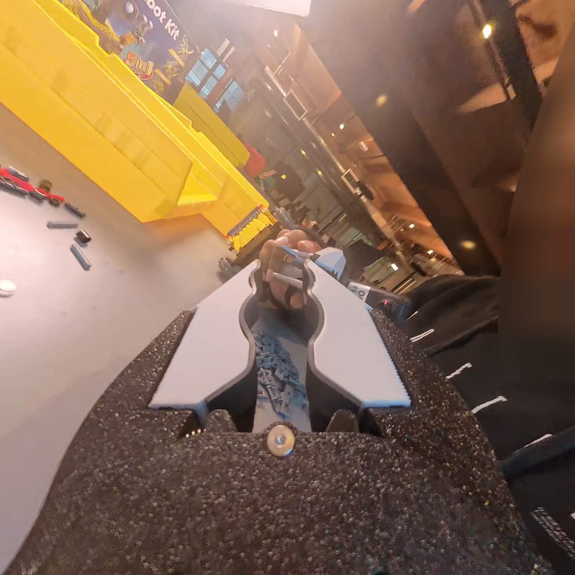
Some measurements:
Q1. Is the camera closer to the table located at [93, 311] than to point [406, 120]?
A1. Yes.

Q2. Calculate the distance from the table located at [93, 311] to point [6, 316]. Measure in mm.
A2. About 43mm.

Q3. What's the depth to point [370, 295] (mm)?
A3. About 308mm.

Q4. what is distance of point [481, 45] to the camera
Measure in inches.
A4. About 97.3in.

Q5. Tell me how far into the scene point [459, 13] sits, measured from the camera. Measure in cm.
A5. About 238.4cm.

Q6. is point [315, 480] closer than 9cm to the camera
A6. Yes.

